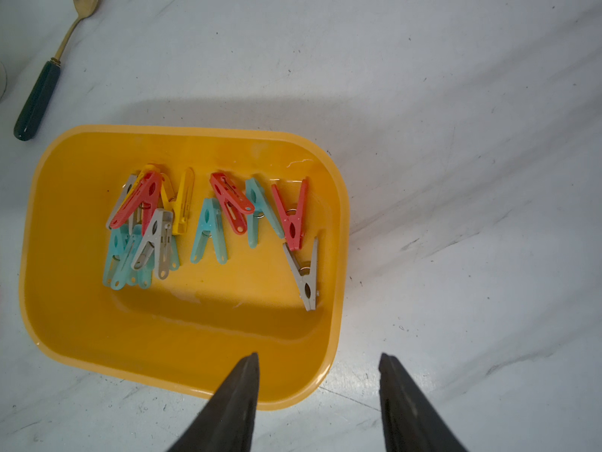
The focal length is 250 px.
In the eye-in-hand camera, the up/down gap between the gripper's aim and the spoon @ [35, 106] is 7 centimeters up.
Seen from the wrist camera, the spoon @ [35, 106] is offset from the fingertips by 30 centimeters to the left.
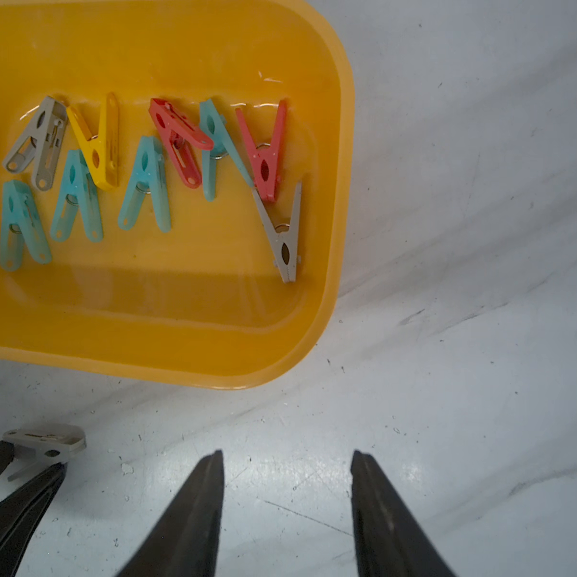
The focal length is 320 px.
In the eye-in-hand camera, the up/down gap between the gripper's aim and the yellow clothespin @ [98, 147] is 7 centimeters up.
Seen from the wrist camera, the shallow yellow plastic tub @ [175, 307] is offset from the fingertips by 7 centimeters to the left.
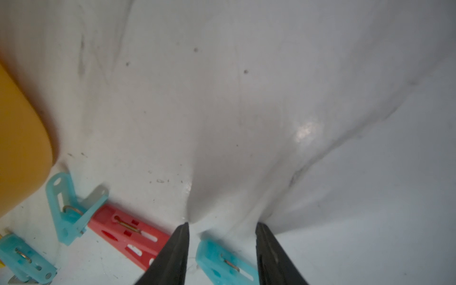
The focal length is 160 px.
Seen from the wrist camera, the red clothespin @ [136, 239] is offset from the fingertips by 5 centimeters to the left.
